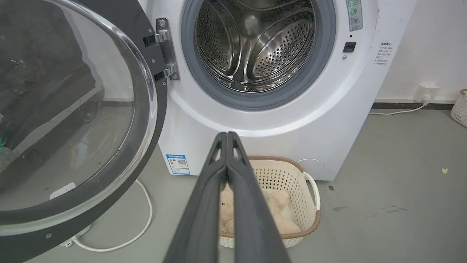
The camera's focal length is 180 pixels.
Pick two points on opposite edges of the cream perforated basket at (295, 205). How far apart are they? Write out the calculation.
Real size: about 23.6 cm
Edges: (276, 157), (308, 235)
Size in pixels = sqrt((308 - 276)^2 + (235 - 157)^2) = 84 px
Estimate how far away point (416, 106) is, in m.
0.988
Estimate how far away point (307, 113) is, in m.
0.493
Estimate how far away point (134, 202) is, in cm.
64.1
